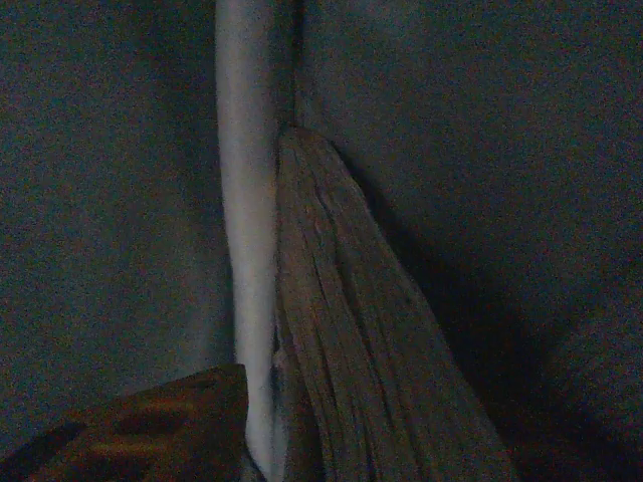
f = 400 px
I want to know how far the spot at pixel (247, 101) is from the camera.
0.094 meters
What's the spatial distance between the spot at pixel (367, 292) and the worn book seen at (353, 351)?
0.011 meters
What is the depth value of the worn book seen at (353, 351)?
0.068 meters
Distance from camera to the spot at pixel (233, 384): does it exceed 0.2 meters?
no
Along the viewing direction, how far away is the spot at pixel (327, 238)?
0.082 meters
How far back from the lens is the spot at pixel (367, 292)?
0.072 meters
